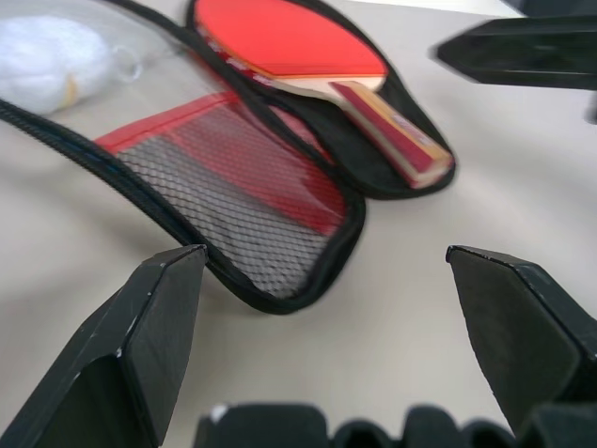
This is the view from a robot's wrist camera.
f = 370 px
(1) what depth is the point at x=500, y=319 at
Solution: 3.1 in
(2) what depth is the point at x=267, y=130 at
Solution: 8.5 in
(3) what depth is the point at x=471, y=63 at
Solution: 6.8 in
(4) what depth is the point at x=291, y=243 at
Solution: 6.7 in
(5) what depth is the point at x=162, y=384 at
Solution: 2.7 in
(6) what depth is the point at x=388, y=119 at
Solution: 9.4 in
